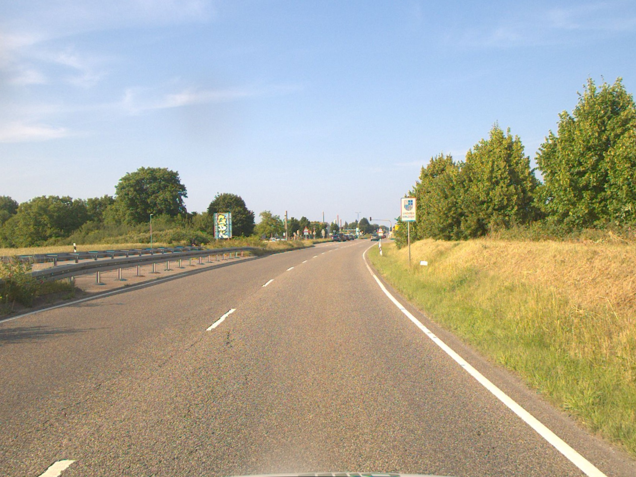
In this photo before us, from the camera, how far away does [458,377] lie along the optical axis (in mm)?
7178

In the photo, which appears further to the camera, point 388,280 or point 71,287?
point 388,280

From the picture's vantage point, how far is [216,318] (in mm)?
11744

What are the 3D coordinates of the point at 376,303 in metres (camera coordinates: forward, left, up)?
(14.64, -1.34, -1.42)

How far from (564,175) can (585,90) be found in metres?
2.57

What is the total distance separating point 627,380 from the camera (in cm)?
611

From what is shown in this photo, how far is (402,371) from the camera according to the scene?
7352mm

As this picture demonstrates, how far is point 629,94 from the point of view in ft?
62.4

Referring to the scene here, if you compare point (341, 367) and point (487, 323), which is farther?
point (487, 323)

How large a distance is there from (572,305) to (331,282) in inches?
469

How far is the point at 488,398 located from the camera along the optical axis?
20.4 ft

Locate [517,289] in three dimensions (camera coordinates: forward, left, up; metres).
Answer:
(12.04, -3.74, -0.92)

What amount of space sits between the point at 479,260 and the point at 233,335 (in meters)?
9.68

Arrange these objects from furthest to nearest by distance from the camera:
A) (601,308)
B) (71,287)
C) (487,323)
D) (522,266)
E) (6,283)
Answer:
(71,287), (522,266), (6,283), (487,323), (601,308)

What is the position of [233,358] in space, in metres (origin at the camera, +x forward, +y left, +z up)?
(7.95, 1.05, -1.42)

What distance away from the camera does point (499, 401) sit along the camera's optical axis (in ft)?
20.3

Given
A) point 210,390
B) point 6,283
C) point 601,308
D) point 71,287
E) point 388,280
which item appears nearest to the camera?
point 210,390

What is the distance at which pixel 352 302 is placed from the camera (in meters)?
14.9

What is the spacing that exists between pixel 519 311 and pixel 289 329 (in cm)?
385

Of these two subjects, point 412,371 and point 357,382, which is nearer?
point 357,382

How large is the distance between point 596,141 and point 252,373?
48.7ft

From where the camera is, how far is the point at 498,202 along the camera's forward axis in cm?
3256

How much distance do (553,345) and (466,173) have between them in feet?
86.9
